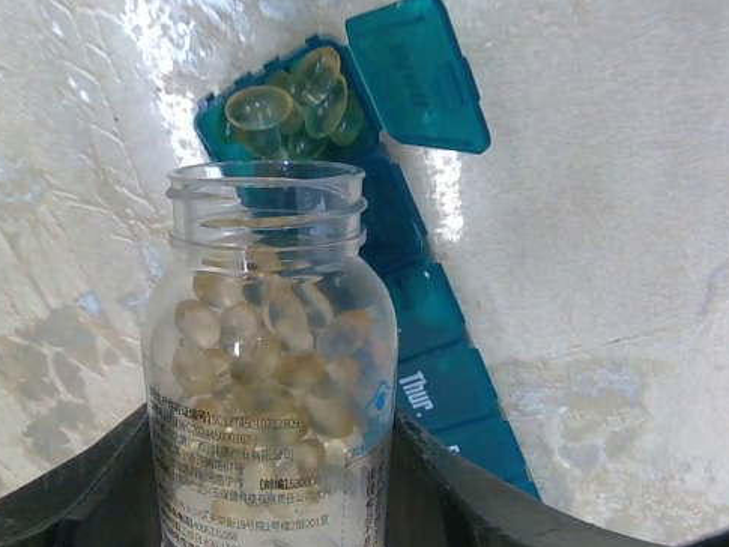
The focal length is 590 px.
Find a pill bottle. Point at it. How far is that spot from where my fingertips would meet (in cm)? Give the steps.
Where the fingertips would meet: pixel (275, 417), depth ≈ 14.9 cm
Pill bottle: pixel (269, 429), depth ≈ 10.1 cm
Forward = object depth - fingertip depth = 10.1 - 14.9 = -4.8 cm
Right of the fingertips ≈ -0.1 cm
Down from the fingertips ≈ -0.4 cm
Distance = sqrt(forward^2 + right^2 + down^2) = sqrt((-4.8)^2 + (-0.1)^2 + (-0.4)^2) = 4.8 cm
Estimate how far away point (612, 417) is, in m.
0.203
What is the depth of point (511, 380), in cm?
19.7
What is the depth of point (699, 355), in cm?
18.7
